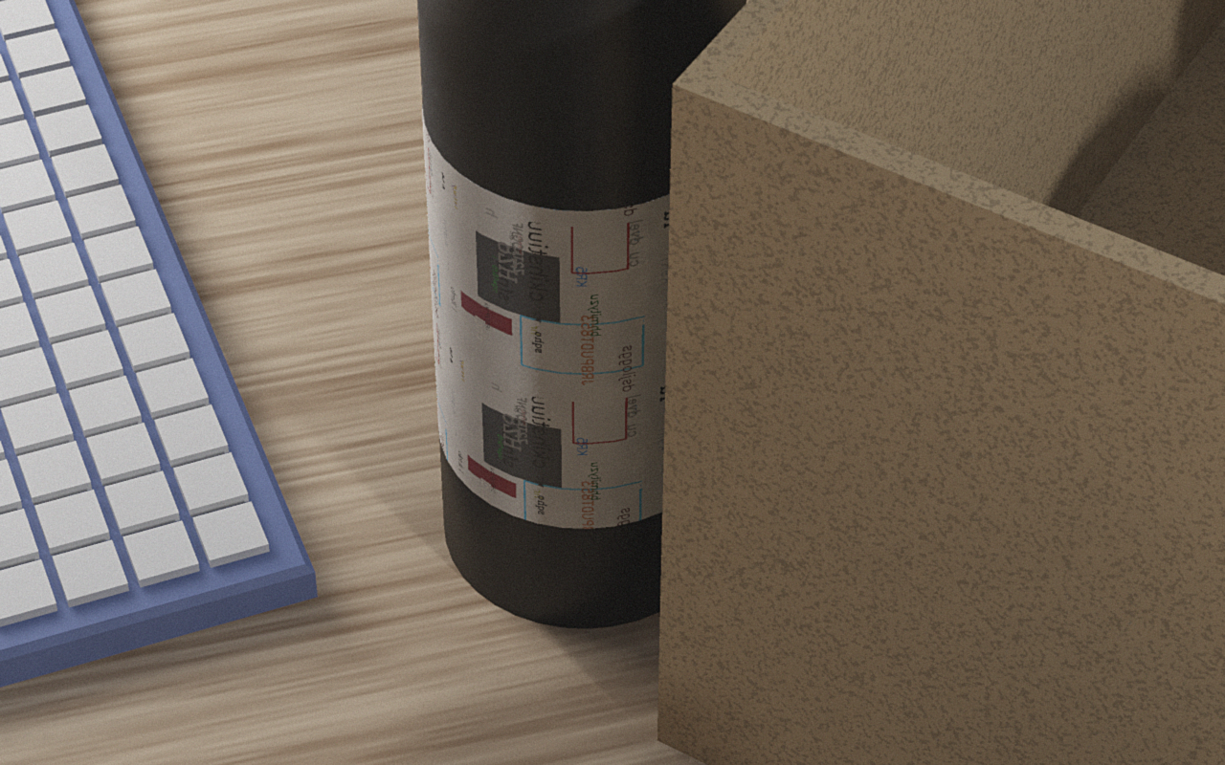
depth at pixel (1077,106): 903 millimetres
distance camera to pixel (759,728): 788 millimetres
depth offset pixel (1067,118) relative to pixel (755,137): 245 millimetres
pixel (1104,212) observed depth: 949 millimetres
Distance (pixel (1077,106), pixel (229,749)): 299 millimetres
pixel (229,749) depth estimate: 813 millimetres
